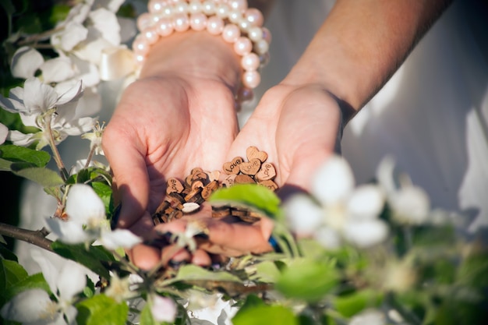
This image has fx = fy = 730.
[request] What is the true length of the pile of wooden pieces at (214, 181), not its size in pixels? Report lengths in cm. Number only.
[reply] 9.8
